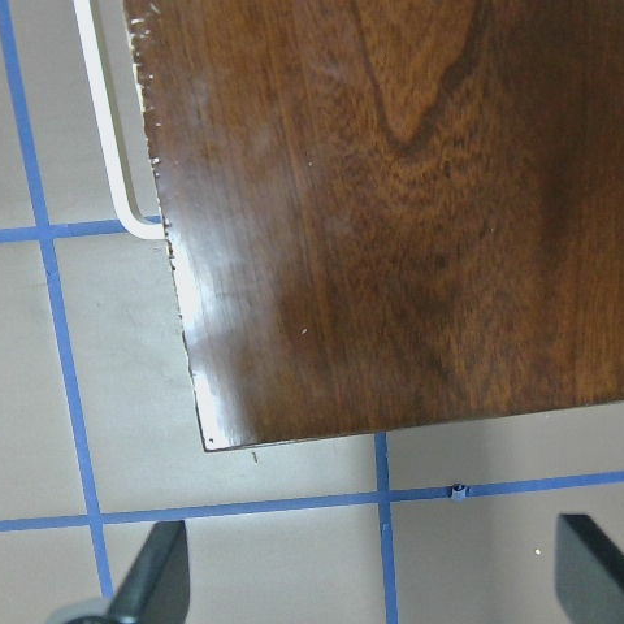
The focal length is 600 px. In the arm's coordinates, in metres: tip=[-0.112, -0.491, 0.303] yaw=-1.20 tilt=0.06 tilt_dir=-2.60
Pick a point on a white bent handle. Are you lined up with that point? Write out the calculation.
White bent handle: at (125, 204)
Spot straight below the gripper: (348, 408)
Error right in the image ≈ -0.105 m
Error up in the image ≈ 0.089 m
Image right, in the arm's axes = (cos(yaw), sin(yaw)) = (cos(-1.20), sin(-1.20)) = (0.362, -0.932)
Image up, in the arm's axes = (-sin(yaw), cos(yaw)) = (0.932, 0.362)
Move = error right * image right + error up * image up = -0.105 * (0.362, -0.932) + 0.089 * (0.932, 0.362) = (0.045, 0.130) m
Goal = tip + move = (-0.112, -0.491) + (0.045, 0.130) = (-0.067, -0.361) m
Length of the move = sqrt(0.045^2 + 0.130^2) = 0.138 m
Lined up (within 0.02 m)? 0.138 >= 0.02, so no
